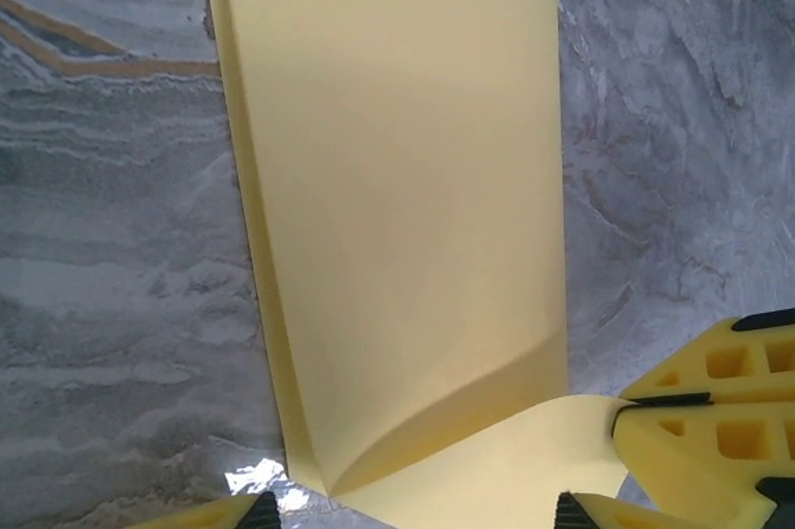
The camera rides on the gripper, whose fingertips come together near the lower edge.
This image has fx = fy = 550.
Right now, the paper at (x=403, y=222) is 61 mm from the gripper tips.
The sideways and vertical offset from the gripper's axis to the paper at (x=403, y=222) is 3 mm left and 40 mm up.
